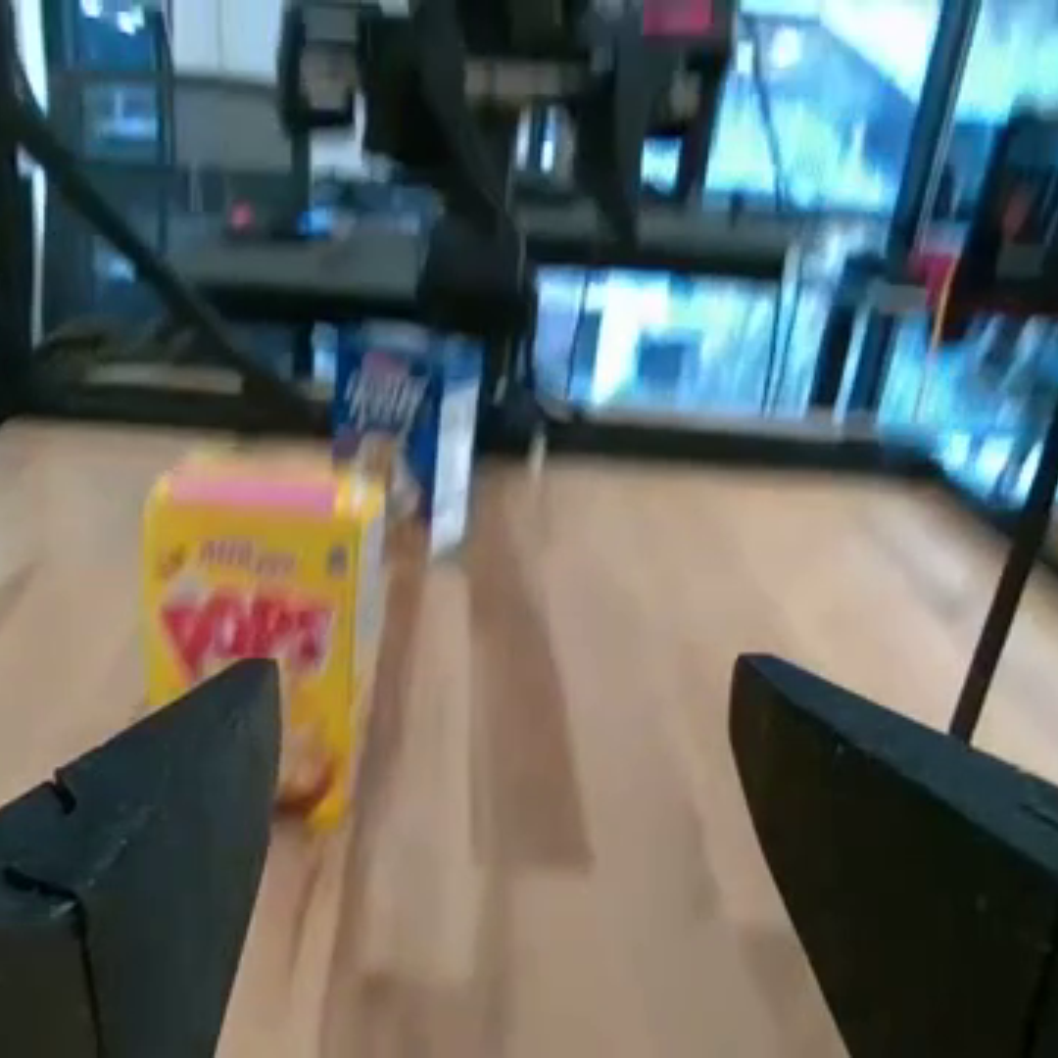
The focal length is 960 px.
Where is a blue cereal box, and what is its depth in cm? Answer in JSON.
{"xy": [404, 401], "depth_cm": 53.6}
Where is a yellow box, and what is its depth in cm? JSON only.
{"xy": [263, 539], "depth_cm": 31.0}
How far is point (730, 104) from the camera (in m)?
0.40
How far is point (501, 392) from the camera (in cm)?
75.7
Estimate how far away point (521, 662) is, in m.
0.47
